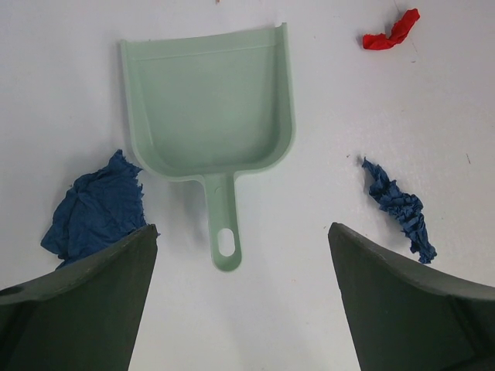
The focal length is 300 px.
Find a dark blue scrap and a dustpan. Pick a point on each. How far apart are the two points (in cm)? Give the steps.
Dark blue scrap: at (97, 209), depth ≈ 26.0 cm
Dustpan: at (209, 108), depth ≈ 27.2 cm
Gap across the image ≈ 13.2 cm
Depth gap = 27.2 - 26.0 = 1.2 cm
Straight-line distance = √(gap across the image² + depth gap²) = √(13.2² + 1.2²) = 13.3 cm
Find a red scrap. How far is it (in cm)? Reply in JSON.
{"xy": [399, 31], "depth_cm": 26.1}
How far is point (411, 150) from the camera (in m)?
0.283
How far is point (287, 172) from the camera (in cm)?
28.2
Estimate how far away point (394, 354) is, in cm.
8.6
